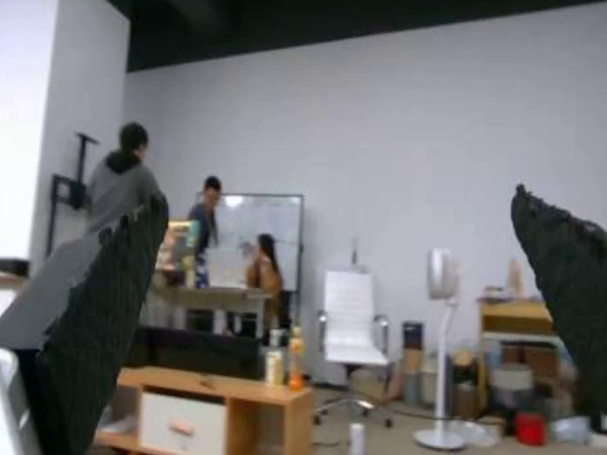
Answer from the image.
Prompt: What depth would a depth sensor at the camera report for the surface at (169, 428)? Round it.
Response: approximately 1.9 m

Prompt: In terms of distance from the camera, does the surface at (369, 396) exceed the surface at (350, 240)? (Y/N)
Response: N

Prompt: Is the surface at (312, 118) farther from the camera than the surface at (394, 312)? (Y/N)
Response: Y

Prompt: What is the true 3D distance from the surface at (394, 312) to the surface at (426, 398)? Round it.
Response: approximately 0.7 m

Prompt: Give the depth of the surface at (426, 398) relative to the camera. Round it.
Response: approximately 3.6 m

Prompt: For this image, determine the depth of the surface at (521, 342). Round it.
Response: approximately 3.6 m

